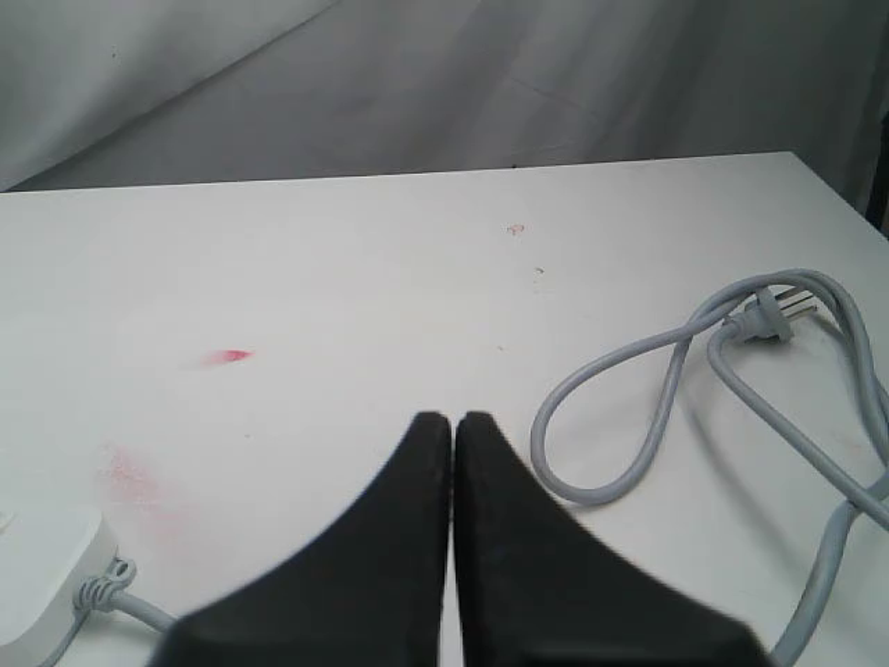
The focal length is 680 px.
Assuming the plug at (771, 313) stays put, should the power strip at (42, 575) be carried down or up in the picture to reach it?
Up.
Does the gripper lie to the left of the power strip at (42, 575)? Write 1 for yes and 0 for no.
0
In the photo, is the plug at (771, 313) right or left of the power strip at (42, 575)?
Right.
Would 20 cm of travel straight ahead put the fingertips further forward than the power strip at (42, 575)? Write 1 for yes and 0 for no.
1
